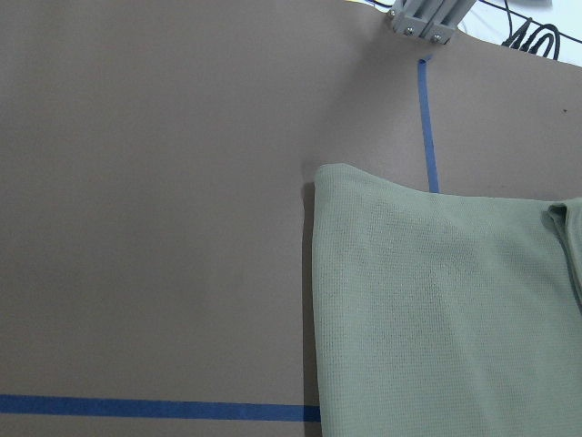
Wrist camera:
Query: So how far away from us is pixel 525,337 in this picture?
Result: 0.354 m
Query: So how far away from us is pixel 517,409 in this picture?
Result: 0.327 m
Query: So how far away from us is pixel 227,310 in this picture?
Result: 0.300 m
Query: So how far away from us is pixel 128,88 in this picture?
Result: 0.347 m
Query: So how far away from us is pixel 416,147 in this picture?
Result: 0.405 m
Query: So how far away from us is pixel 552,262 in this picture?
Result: 0.393 m
